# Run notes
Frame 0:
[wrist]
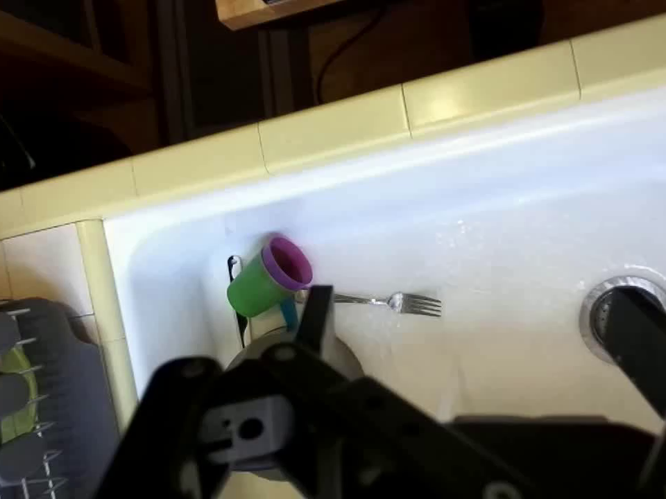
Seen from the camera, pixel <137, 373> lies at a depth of 665 mm.
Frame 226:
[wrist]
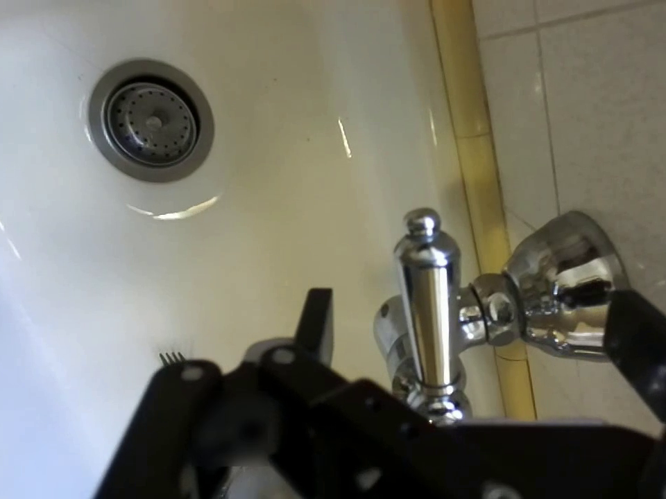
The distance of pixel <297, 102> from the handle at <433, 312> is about 410 mm.
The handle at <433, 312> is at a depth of 159 mm.
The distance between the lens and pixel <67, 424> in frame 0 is 622 mm.
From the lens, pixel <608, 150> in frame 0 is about 580 mm away.
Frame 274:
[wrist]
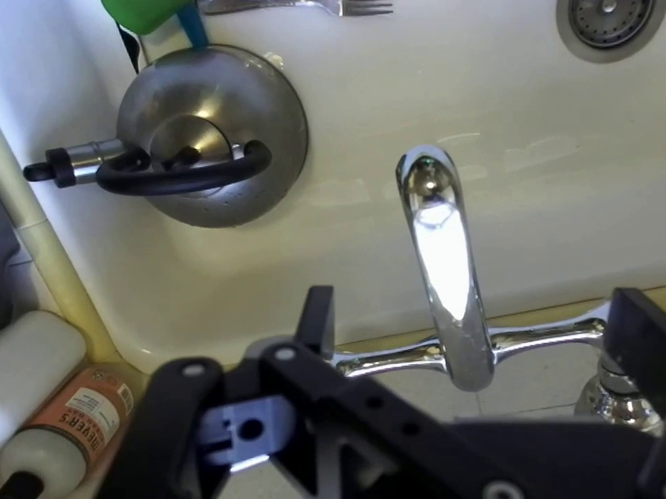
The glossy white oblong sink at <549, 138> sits 601 mm from the camera.
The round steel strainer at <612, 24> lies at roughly 542 mm from the camera.
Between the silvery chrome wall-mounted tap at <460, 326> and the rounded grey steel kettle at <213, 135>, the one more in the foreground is the silvery chrome wall-mounted tap.
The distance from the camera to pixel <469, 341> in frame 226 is 231 mm.
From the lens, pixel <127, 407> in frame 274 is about 555 mm away.
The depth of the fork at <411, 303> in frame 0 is 717 mm.
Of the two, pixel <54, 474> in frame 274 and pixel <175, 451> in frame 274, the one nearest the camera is pixel <175, 451> in frame 274.
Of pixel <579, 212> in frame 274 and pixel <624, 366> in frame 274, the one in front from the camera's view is pixel <624, 366> in frame 274.
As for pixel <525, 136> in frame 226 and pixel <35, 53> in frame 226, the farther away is pixel <35, 53> in frame 226.
